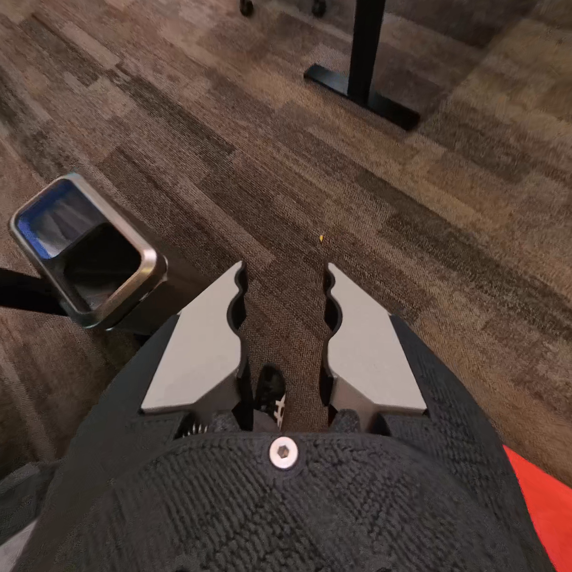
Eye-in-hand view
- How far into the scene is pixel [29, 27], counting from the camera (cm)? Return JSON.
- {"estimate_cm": 156.6}
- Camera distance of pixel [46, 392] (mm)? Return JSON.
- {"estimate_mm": 875}
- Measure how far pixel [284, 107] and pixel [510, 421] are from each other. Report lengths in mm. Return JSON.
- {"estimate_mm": 1406}
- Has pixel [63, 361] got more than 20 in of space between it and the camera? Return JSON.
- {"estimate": true}
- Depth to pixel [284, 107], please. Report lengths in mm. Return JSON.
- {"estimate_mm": 1090}
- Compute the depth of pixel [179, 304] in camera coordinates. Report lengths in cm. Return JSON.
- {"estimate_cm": 65.8}
